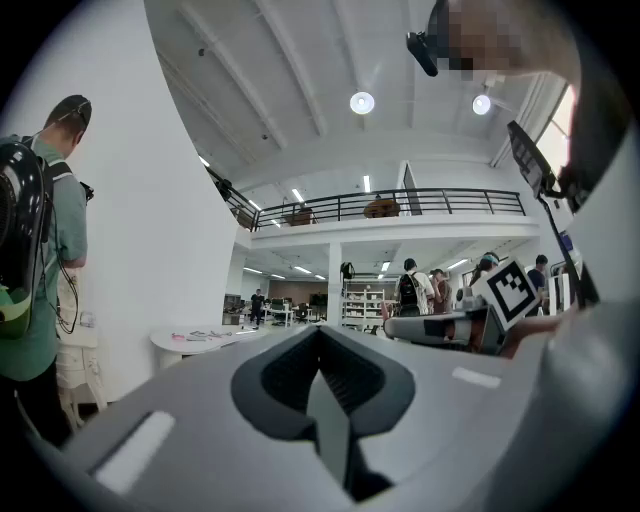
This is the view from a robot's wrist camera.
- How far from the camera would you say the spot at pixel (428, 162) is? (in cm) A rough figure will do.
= 345
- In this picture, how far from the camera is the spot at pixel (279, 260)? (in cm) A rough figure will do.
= 559
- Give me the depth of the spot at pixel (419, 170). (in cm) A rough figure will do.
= 351
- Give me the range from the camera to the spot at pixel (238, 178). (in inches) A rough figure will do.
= 213
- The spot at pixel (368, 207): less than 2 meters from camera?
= No.
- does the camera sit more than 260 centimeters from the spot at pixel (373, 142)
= Yes.
